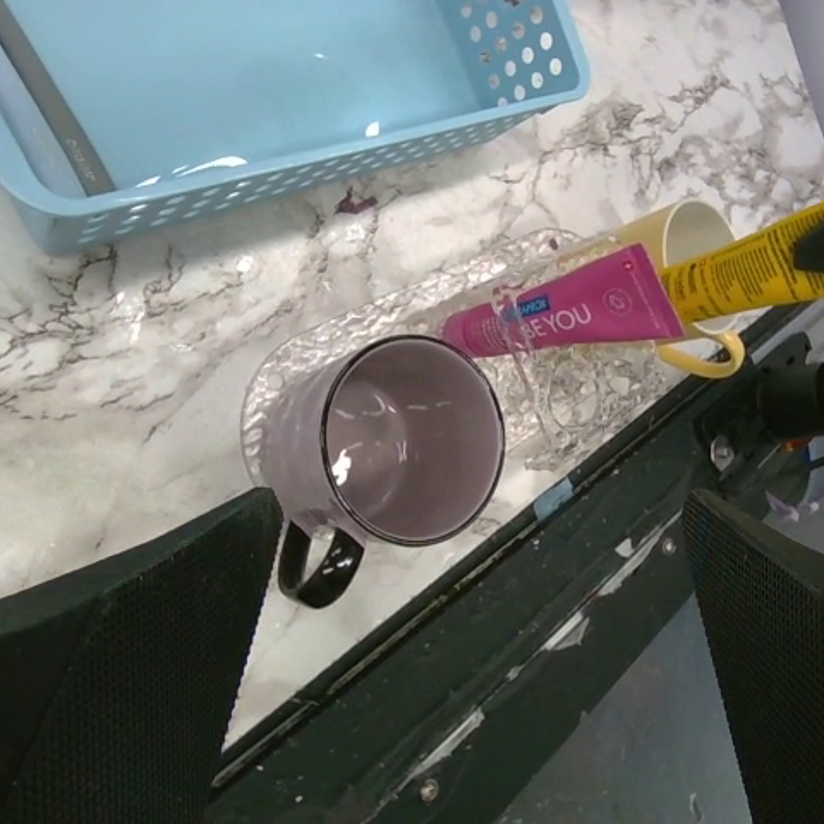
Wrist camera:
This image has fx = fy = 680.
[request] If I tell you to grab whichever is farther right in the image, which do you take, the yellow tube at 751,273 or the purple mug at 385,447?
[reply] the yellow tube
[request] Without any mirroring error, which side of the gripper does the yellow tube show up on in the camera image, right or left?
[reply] right
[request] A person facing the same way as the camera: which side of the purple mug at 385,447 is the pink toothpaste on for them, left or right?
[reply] right
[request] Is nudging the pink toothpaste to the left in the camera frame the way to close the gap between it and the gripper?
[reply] yes
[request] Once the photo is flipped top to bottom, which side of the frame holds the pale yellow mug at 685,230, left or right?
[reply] right
